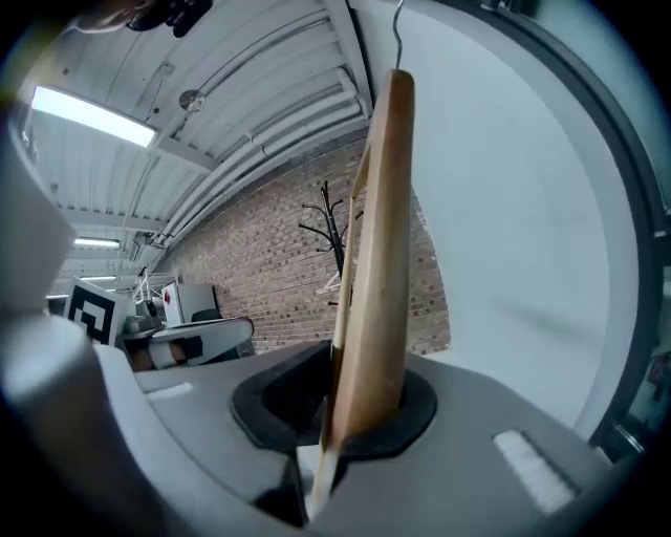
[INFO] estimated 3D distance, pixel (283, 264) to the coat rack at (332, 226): 0.8 m
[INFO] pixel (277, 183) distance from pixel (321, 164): 0.5 m
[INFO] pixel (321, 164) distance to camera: 1.3 m
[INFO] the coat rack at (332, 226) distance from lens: 0.9 m
